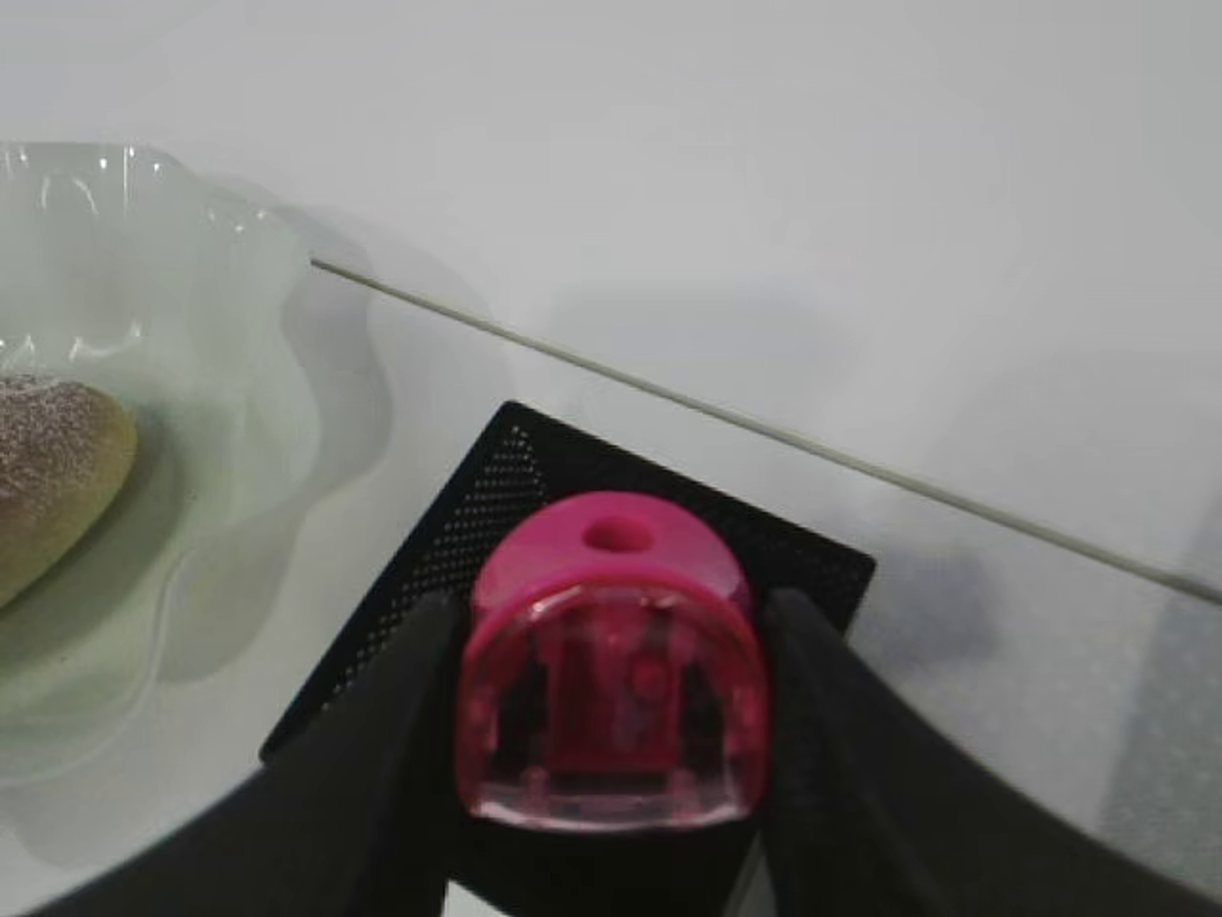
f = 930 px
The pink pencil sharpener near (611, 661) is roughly 3.2 centimetres across.
